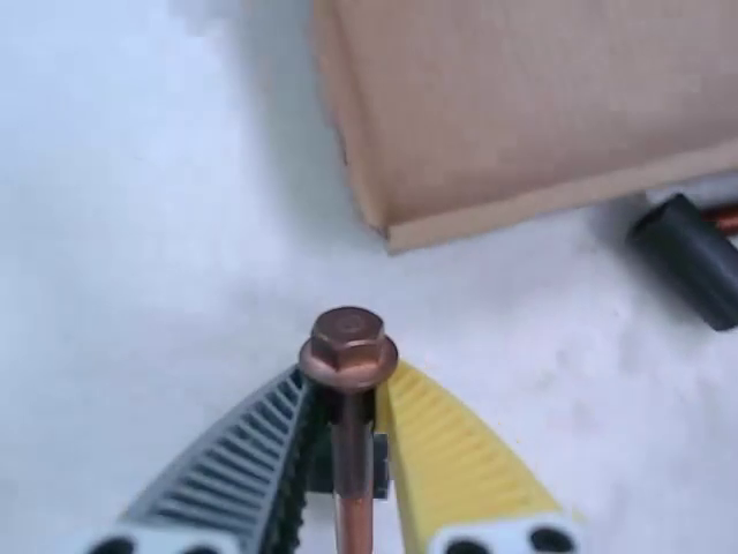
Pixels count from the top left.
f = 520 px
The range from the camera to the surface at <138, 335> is 19cm.
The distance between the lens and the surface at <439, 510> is 8cm.
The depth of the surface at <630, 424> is 16cm.
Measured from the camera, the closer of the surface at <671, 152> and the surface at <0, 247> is the surface at <671, 152>.
